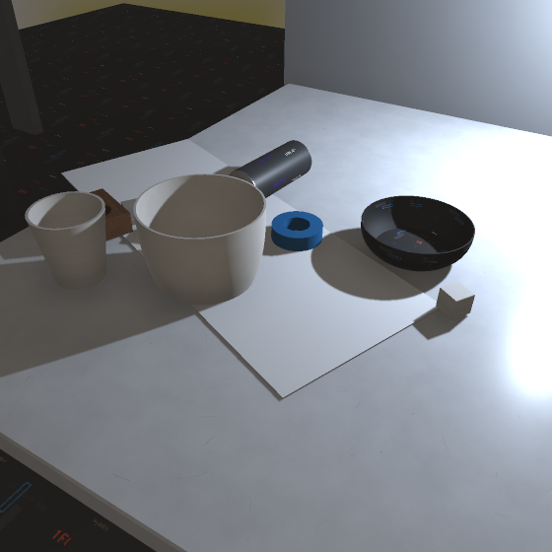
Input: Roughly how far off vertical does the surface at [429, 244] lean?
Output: 90°
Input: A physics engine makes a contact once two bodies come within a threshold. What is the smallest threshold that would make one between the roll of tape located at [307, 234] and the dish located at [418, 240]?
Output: 46 millimetres
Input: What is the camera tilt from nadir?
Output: 53°
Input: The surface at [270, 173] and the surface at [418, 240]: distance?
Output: 212 millimetres
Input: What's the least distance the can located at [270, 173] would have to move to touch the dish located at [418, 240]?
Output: 138 millimetres
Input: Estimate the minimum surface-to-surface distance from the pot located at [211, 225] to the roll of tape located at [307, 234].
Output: 37 millimetres
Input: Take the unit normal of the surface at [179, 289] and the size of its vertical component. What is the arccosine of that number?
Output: 77°
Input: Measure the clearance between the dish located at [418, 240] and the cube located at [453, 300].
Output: 35 millimetres
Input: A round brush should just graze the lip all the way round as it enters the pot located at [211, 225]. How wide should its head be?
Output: 133 millimetres
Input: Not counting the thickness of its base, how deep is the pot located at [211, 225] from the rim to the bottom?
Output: 89 millimetres
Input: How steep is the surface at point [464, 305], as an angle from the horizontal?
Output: 90°
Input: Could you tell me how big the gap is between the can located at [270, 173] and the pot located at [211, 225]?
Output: 79 millimetres
